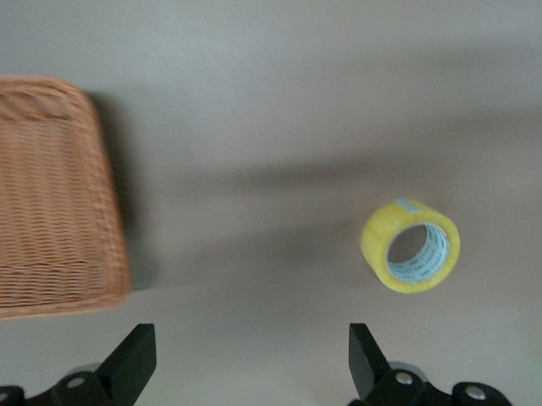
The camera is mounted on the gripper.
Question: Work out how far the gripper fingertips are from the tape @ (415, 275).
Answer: 324 mm.

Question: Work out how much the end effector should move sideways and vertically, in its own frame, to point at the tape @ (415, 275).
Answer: Right: 193 mm, down: 49 mm.

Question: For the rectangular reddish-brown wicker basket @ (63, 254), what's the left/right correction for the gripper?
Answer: Left: 250 mm.

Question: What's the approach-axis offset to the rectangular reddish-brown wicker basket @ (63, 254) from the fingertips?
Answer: 236 mm.

